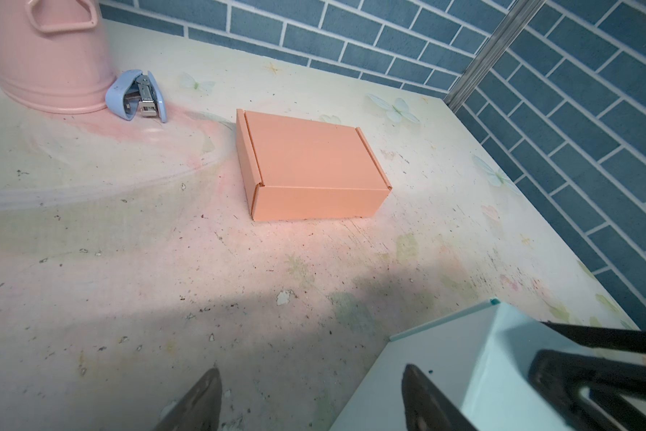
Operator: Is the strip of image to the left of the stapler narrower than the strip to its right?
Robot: Yes
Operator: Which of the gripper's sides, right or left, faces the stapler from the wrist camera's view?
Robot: Left
